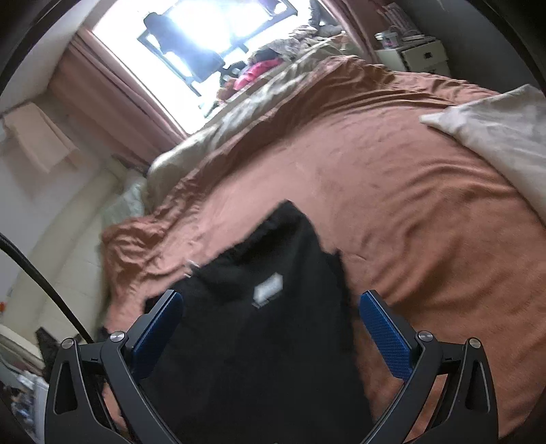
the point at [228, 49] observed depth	1.54 metres
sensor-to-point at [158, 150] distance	1.56 metres
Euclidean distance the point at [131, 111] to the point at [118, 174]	0.57 metres
